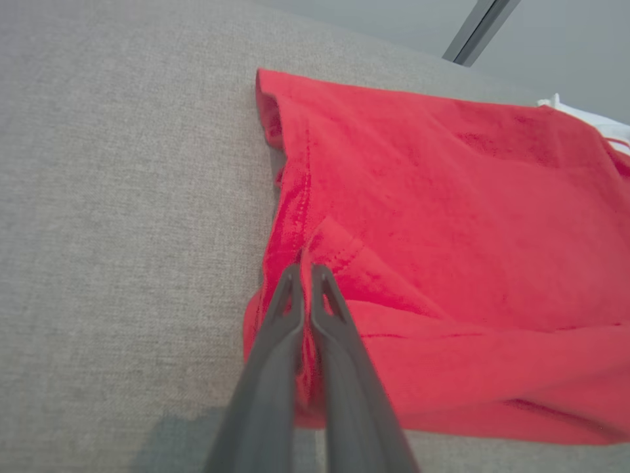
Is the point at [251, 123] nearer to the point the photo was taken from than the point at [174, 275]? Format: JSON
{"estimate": false}

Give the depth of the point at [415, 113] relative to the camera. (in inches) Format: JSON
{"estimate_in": 8.0}

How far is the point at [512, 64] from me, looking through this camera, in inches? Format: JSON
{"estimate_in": 24.8}

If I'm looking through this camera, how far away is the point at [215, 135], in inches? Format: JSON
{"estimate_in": 6.8}

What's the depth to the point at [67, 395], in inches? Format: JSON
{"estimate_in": 3.9}

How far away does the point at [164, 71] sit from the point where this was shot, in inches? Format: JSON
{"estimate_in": 7.5}

